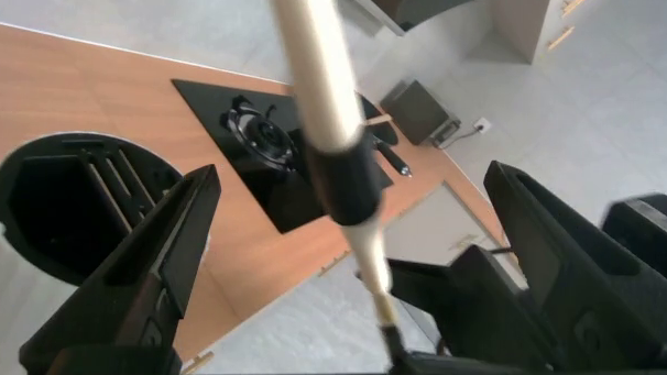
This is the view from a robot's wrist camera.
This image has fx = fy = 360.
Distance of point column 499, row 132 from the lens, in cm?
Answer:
Approx. 183.3 cm
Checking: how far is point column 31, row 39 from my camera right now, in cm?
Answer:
Approx. 57.5 cm
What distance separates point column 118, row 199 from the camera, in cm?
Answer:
Approx. 26.6 cm
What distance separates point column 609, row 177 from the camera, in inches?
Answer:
Approx. 65.7 in
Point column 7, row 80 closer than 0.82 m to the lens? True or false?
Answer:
True
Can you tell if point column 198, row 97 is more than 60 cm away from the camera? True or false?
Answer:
True
